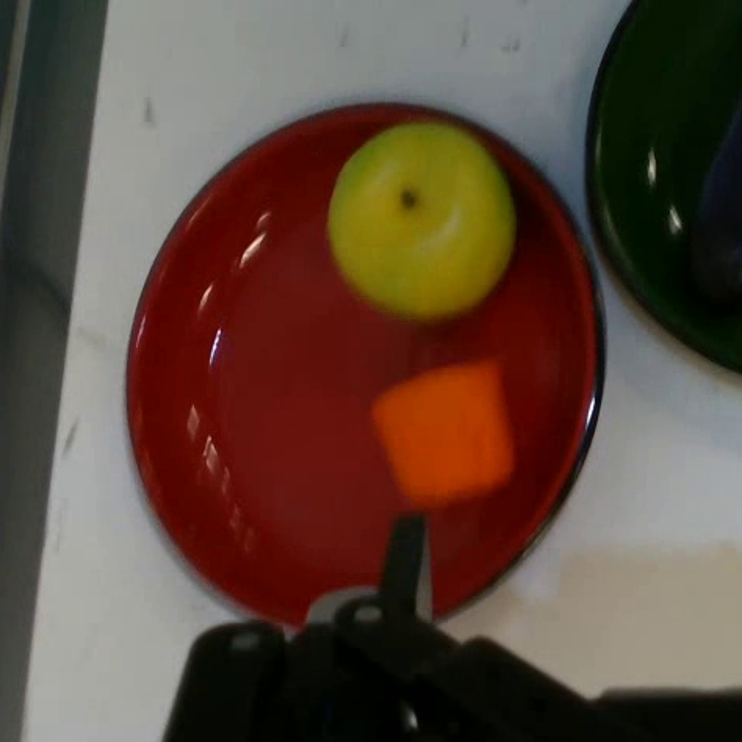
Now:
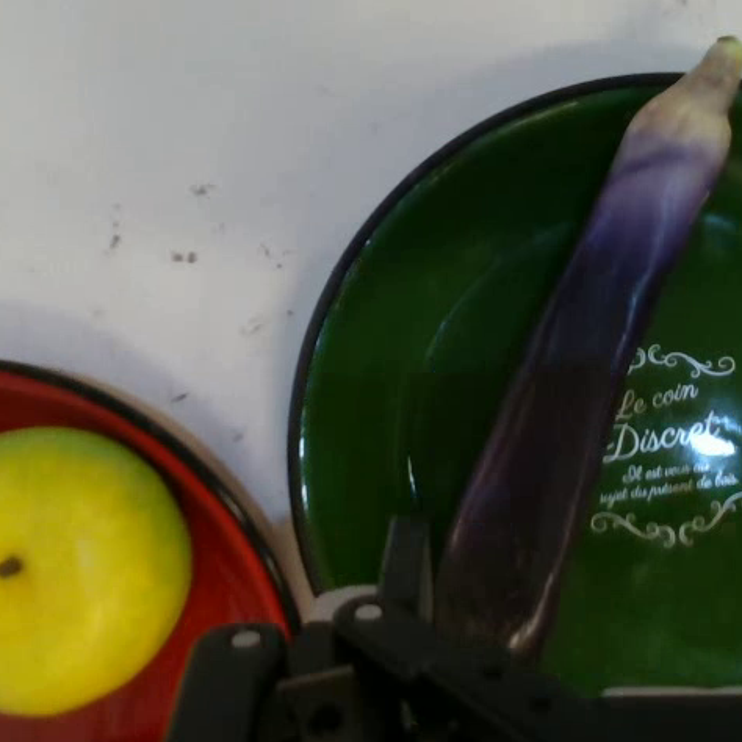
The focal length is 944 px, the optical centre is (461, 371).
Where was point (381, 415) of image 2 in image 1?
[651, 132]
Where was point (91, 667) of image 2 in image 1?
[458, 264]
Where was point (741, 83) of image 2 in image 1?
out of view
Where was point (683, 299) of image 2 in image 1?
out of view
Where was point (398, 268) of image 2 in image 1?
[667, 22]
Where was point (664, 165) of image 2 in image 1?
out of view
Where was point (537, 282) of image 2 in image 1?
out of view
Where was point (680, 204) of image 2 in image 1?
out of view
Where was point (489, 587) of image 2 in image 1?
[733, 216]
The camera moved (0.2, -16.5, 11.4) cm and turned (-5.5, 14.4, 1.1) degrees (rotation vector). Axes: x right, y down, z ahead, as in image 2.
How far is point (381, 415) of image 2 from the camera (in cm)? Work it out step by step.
Match in image 1: (651, 132)
Lens distortion: small
Corrected for the turn = (651, 132) rotated by (5.5, -14.4, -1.1) degrees = (408, 36)
Disparity in y = 36 − 415 = -379 px
Pixels from centre = 36 − 371 = -335 px
Depth = (focal length × move down − pixels from centre × move ahead) / disparity = (944 × (-16.5) − (-335) × 11.4) / (-379) = (-15576 − (-3819)) / (-379) = -11757 / (-379) = 31.0 cm
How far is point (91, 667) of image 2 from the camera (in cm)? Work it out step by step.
Match in image 1: (458, 264)
Lens distortion: small
Corrected for the turn = (458, 264) rotated by (5.5, -14.4, -1.1) degrees = (210, 168)
Disparity in y = 168 − 667 = -499 px
Pixels from centre = 168 − 371 = -203 px
Depth = (focal length × move down − pixels from centre × move ahead) / disparity = (944 × (-16.5) − (-203) × 11.4) / (-499) = (-15576 − (-2314.2)) / (-499) = -13261.8 / (-499) = 26.6 cm
